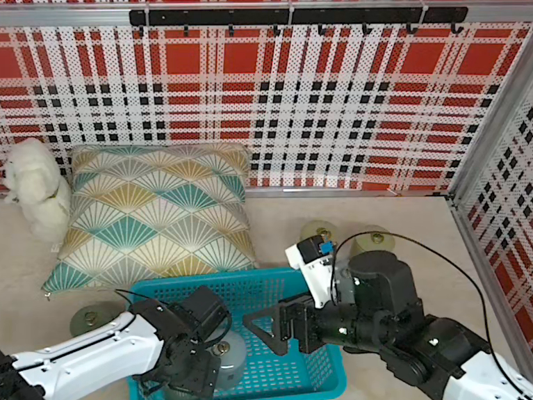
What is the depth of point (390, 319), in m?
0.574
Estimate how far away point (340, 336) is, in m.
0.644
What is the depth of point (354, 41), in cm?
98.9
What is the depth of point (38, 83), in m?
1.049
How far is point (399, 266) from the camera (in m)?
0.574
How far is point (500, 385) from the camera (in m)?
0.503
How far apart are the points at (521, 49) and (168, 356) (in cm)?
91.5
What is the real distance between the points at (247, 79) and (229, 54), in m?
0.073
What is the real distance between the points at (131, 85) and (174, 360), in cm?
64.7
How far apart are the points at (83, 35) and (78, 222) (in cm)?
35.7
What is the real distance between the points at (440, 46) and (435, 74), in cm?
6.7
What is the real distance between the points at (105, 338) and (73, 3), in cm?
65.2
